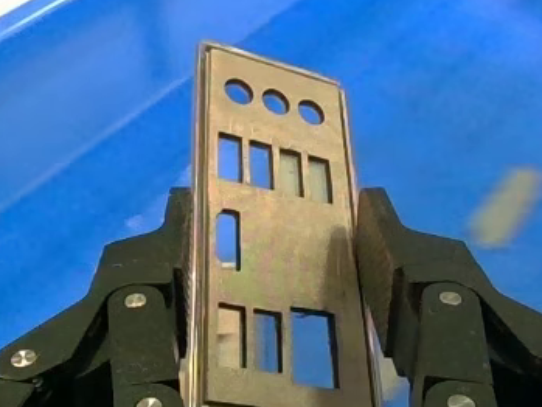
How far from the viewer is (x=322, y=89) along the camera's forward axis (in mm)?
187

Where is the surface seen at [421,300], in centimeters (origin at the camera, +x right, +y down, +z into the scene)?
(2.6, 1.7, 11.7)

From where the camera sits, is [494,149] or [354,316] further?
[494,149]

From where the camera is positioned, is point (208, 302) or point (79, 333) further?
point (208, 302)

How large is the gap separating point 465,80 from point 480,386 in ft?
0.800

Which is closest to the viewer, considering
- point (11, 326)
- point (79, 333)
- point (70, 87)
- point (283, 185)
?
point (79, 333)

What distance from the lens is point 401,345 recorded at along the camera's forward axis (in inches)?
5.21

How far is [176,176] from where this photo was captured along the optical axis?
280 mm

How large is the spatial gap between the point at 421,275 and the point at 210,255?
4.4 cm

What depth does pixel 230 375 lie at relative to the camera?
13.2 cm

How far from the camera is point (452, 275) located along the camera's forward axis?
0.417ft

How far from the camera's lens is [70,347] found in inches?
4.24

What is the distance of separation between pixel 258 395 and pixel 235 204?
44 mm

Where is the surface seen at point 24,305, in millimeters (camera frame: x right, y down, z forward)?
(-90, 37, 242)

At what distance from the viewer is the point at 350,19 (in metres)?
0.345

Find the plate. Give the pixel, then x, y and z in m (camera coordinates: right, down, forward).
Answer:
[272,266], at (0.000, 0.014, 0.151)

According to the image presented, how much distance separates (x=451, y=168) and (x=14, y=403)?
0.731ft

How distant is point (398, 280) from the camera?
132 mm
